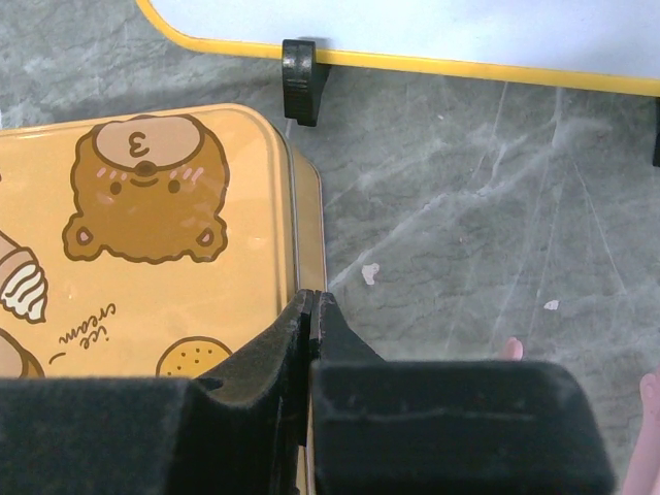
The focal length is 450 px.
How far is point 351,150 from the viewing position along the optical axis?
20.6cm

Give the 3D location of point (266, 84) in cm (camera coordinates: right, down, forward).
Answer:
(-3.1, -8.0, 21.7)

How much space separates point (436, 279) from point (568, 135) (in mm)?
82

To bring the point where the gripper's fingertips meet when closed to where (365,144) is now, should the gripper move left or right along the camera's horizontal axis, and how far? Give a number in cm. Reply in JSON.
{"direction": "right", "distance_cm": 2.1}

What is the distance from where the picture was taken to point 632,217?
0.590 feet

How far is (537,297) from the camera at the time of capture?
0.185 metres

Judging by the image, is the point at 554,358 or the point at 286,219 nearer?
the point at 286,219

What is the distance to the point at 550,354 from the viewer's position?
0.183 metres

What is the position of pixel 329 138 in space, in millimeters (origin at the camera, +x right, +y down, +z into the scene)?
(0, -51, 209)

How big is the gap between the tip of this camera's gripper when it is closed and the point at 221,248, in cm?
3.6

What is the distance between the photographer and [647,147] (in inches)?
7.10

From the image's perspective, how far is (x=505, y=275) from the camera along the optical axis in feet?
0.618

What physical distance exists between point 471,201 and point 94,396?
0.594 feet

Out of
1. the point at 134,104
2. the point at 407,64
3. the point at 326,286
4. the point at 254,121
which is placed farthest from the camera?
the point at 134,104

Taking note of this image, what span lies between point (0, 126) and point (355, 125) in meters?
0.202

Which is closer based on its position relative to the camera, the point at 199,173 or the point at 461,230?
the point at 199,173

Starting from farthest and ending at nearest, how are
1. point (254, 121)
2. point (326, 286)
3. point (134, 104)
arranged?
1. point (134, 104)
2. point (326, 286)
3. point (254, 121)

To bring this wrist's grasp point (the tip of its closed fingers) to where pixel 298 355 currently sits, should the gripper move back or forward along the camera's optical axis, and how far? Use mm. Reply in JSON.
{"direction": "back", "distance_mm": 55}

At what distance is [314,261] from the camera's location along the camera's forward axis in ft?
0.583

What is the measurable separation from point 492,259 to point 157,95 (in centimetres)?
18.3

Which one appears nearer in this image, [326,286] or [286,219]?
[286,219]

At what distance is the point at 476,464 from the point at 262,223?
12.5cm

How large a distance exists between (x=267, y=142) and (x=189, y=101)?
0.100 meters

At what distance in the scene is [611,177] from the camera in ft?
0.599

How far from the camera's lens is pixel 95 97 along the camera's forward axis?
237 millimetres

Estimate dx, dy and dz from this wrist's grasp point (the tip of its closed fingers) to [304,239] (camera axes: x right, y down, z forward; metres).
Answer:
(-0.004, -0.021, 0.017)

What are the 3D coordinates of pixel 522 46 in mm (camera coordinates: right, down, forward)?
(70, -73, 161)
